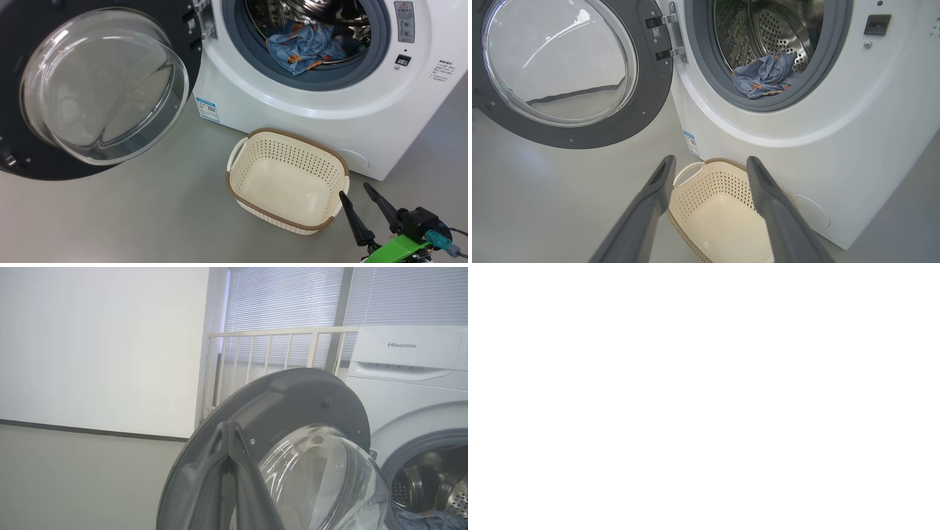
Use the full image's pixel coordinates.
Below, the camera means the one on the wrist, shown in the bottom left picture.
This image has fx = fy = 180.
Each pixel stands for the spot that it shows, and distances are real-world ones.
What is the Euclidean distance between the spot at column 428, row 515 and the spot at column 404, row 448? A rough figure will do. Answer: 21 centimetres
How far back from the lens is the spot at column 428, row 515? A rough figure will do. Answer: 41 centimetres
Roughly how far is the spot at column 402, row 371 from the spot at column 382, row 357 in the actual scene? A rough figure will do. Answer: 5 centimetres
